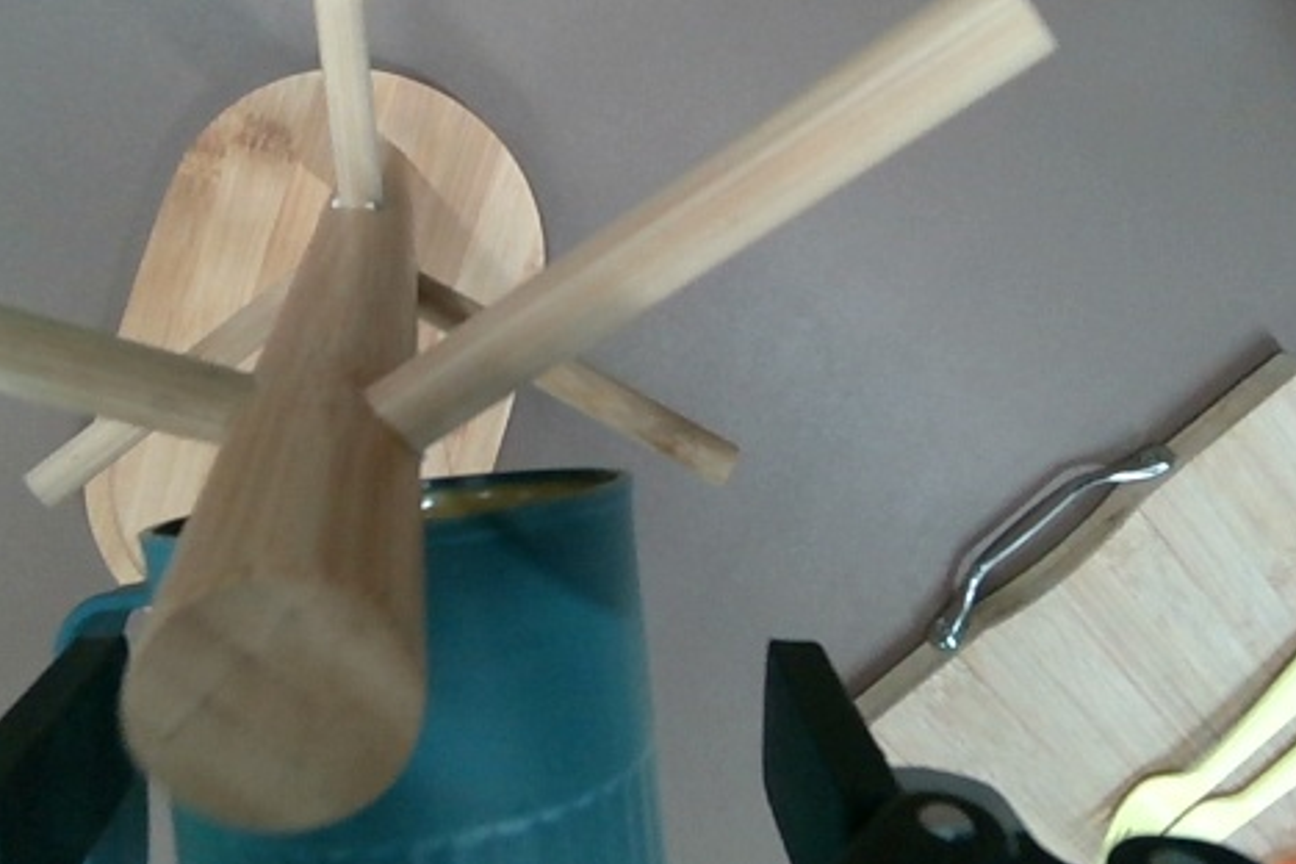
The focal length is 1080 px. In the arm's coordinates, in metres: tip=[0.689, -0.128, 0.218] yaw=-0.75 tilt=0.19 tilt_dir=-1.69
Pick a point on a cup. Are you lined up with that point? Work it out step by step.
Cup: at (516, 832)
Where the gripper would land: (448, 702)
Gap right in the image ~ 0.007 m
Gap up in the image ~ 0.004 m
Image right, in the arm's axes = (cos(yaw), sin(yaw)) = (cos(-0.75), sin(-0.75)) = (0.732, -0.682)
Image up, in the arm's axes = (-sin(yaw), cos(yaw)) = (0.682, 0.732)
Move = gap right * image right + gap up * image up = 0.007 * (0.732, -0.682) + 0.004 * (0.682, 0.732) = (0.008, -0.002) m
Goal = tip + move = (0.689, -0.128) + (0.008, -0.002) = (0.697, -0.130) m
Distance to move = sqrt(0.008**2 + (-0.002)**2) = 0.008 m
Lined up (within 0.02 m)? 0.008 < 0.02, so yes
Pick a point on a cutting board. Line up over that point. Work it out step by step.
Cutting board: at (1120, 657)
Where the gripper would land: (448, 702)
Gap right in the image ~ 0.275 m
Gap up in the image ~ -0.148 m (measured parallel to the ground, though from here the point appears above the landing spot)
Image right, in the arm's axes = (cos(yaw), sin(yaw)) = (cos(-0.75), sin(-0.75)) = (0.732, -0.682)
Image up, in the arm's axes = (-sin(yaw), cos(yaw)) = (0.682, 0.732)
Move = gap right * image right + gap up * image up = 0.275 * (0.732, -0.682) + (-0.148) * (0.682, 0.732) = (0.100, -0.296) m
Goal = tip + move = (0.689, -0.128) + (0.100, -0.296) = (0.789, -0.424) m
Distance to move = sqrt(0.100**2 + (-0.296)**2) = 0.312 m
Lined up already (within 0.02 m)? 0.312 >= 0.02, so no
